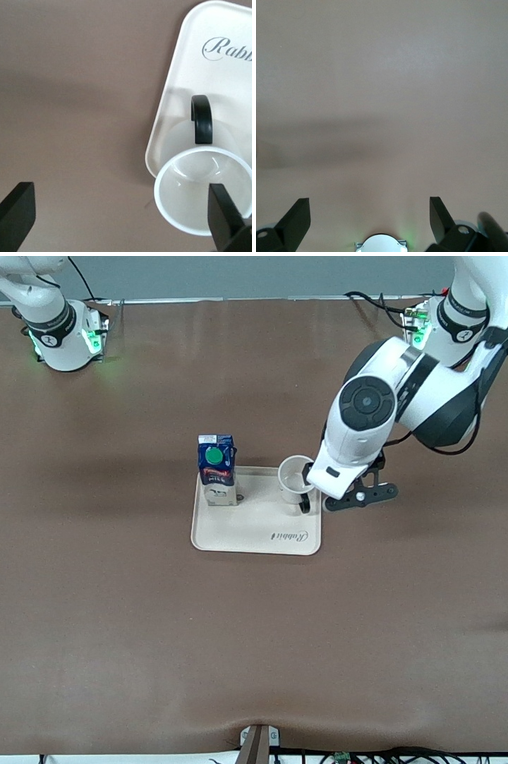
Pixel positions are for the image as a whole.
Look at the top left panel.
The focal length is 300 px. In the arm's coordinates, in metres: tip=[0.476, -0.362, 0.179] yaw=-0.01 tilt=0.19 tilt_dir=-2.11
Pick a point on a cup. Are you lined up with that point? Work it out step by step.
Cup: at (198, 180)
Where the gripper would land: (146, 100)
Gap right in the image ≈ 0.063 m
Gap up in the image ≈ -0.101 m
Image right, in the arm's axes = (cos(yaw), sin(yaw)) = (cos(-0.01), sin(-0.01)) = (1.000, -0.010)
Image up, in the arm's axes = (-sin(yaw), cos(yaw)) = (0.010, 1.000)
Move = gap right × image right + gap up × image up = 0.063 × (1.000, -0.010) + (-0.101) × (0.010, 1.000) = (0.062, -0.102) m
New position = tip + move = (0.476, -0.362) + (0.062, -0.102) = (0.538, -0.464) m
Distance to move = √(0.062² + (-0.102)²) = 0.119 m
Lined up (within 0.02 m)? 0.119 ≥ 0.02, so no
